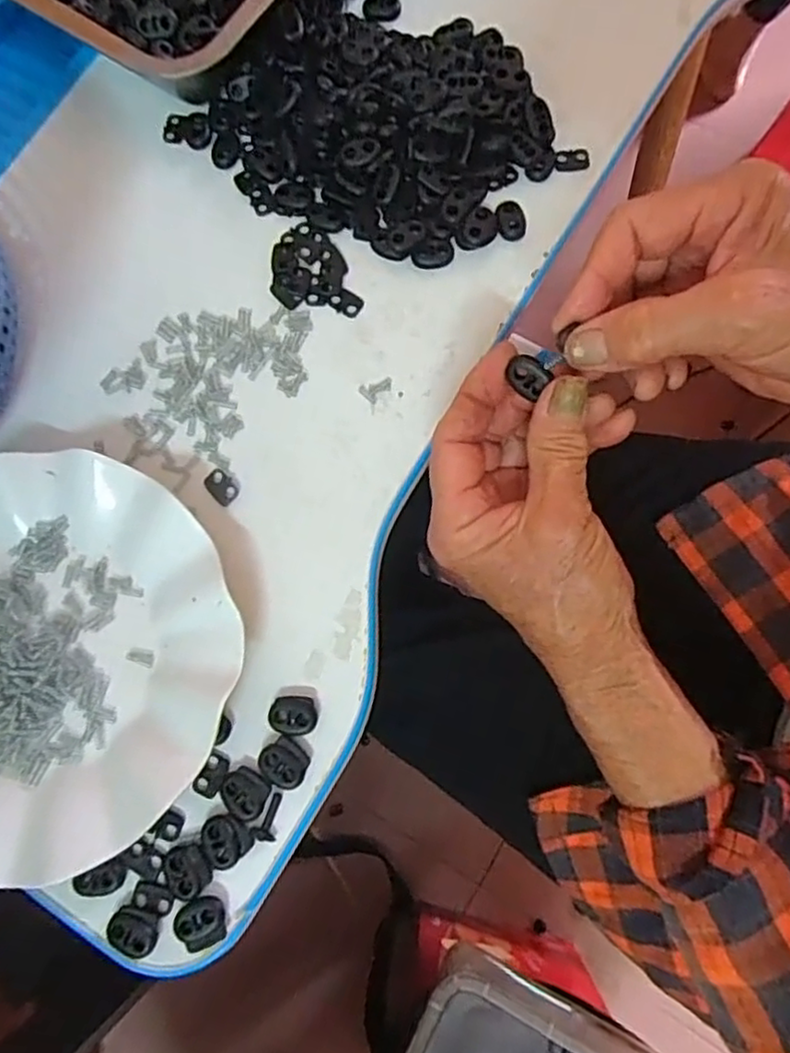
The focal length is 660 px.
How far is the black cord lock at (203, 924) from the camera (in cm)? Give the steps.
Opposite edges: (200, 895), (199, 951)
Actual size ≈ 2.3 cm
Size in the image = √((200 - 199)² + (951 - 895)²) = 56 px
Distance = focal length · actual size / size in the image = 660 · 2.3 / 56 = 27.1 cm
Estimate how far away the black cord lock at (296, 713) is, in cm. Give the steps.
Opposite edges: (268, 716), (318, 716)
Actual size ≈ 2.2 cm
Size in the image = 318 - 268 = 50 px
Distance = focal length · actual size / size in the image = 660 · 2.2 / 50 = 29.0 cm
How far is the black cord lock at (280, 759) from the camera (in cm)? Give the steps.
Opposite edges: (266, 745), (302, 781)
Actual size ≈ 2.2 cm
Size in the image = √((302 - 266)² + (781 - 745)²) = 51 px
Distance = focal length · actual size / size in the image = 660 · 2.2 / 51 = 28.5 cm
